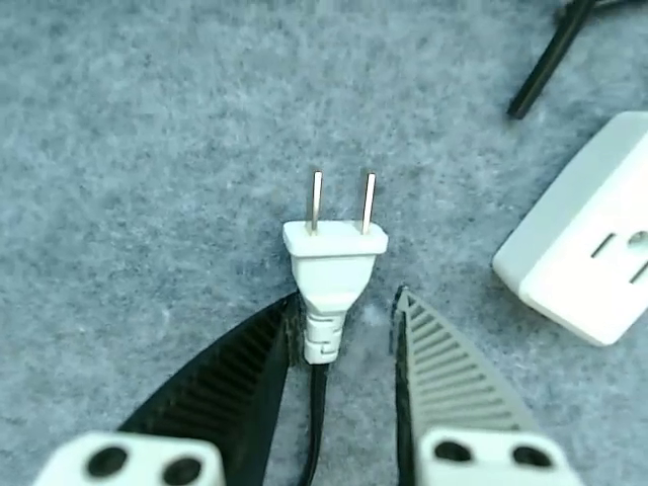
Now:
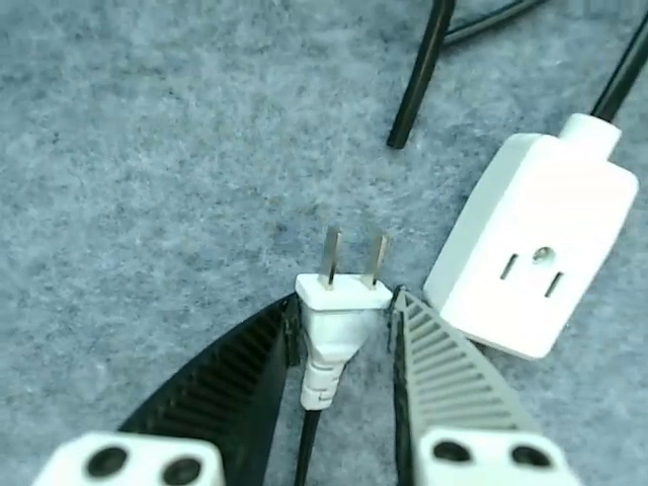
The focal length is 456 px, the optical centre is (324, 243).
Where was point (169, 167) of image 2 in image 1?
[268, 109]
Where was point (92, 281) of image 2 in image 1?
[164, 223]
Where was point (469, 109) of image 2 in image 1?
[595, 87]
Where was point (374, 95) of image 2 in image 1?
[500, 58]
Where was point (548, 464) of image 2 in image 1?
on the gripper
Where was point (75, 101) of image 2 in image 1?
[175, 22]
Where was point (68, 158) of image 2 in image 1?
[157, 85]
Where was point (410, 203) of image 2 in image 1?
[516, 178]
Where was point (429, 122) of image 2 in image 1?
[553, 94]
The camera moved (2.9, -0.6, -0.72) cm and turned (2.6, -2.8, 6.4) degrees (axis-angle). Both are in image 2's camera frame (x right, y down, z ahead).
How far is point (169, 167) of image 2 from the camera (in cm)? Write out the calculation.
Same point in image 1: (268, 109)
Lens distortion: small
With the camera's turn undone = (268, 109) rotated by (-2.6, 2.8, -6.4) degrees = (278, 138)
Disparity in x = 278 - 169 = 109 px
Pixels from centre = 278 - 324 = -46 px
Depth = (focal length * move right - pixels from centre * move ahead) / disparity = (456 * 2.9 - (-46) * (-0.72)) / 109 = (1322.4 - 33.12) / 109 = 1289.28 / 109 = 11.8 cm
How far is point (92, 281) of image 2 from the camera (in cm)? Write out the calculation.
Same point in image 1: (164, 223)
Lens distortion: small
With the camera's turn undone = (164, 223) rotated by (-2.6, 2.8, -6.4) degrees = (189, 260)
Disparity in x = 189 - 92 = 97 px
Pixels from centre = 189 - 324 = -135 px
Depth = (focal length * move right - pixels from centre * move ahead) / disparity = (456 * 2.9 - (-135) * (-0.72)) / 97 = (1322.4 - 97.2) / 97 = 1225.2 / 97 = 12.6 cm
